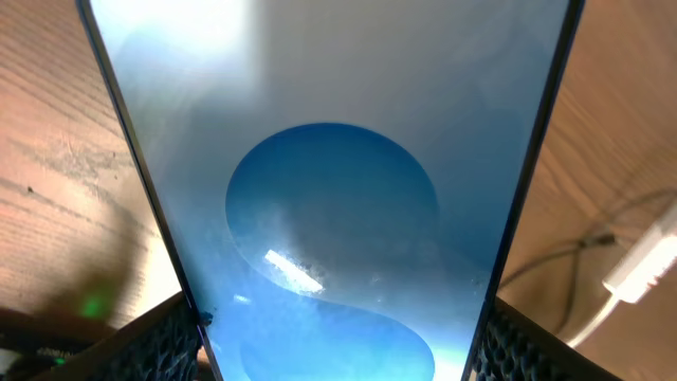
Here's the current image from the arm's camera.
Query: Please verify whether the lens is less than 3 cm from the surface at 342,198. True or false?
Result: false
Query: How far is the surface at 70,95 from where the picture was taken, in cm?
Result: Approximately 25.2 cm.
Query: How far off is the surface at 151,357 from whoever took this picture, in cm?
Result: About 7.1 cm from the camera.
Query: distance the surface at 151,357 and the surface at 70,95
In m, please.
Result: They're about 0.265 m apart.
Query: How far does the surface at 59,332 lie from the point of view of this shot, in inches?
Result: That's 12.8 in.
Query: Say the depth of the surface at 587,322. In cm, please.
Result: Estimated at 56.2 cm.
